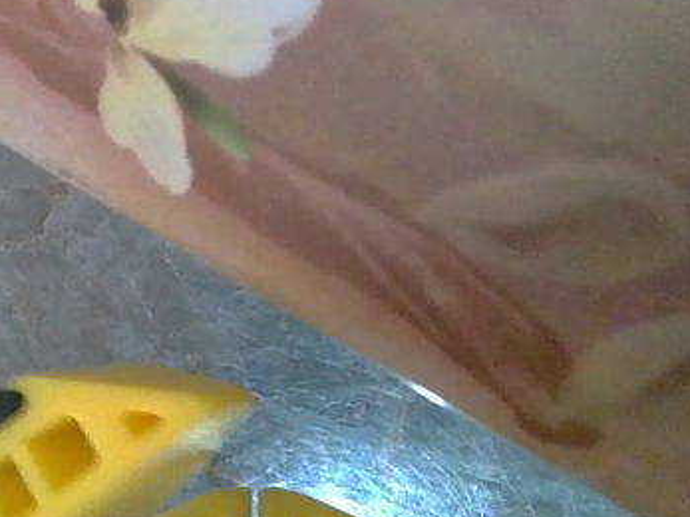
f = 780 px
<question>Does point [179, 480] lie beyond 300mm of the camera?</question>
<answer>no</answer>
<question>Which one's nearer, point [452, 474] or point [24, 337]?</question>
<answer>Between point [452, 474] and point [24, 337], the one more in the foreground is point [452, 474].</answer>
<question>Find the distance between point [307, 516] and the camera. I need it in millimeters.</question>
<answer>In camera coordinates, point [307, 516] has a depth of 84mm.</answer>
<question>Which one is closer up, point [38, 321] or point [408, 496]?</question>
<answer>Between point [408, 496] and point [38, 321], the nearer to the camera turns out to be point [408, 496].</answer>
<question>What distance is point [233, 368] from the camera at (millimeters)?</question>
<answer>The photo places point [233, 368] at a depth of 212mm.</answer>
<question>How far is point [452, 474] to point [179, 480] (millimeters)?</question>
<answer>A string stretched from point [452, 474] to point [179, 480] would measure 66mm.</answer>
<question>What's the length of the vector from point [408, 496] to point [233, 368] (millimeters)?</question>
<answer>A straight line from point [408, 496] to point [233, 368] would be 56mm long.</answer>
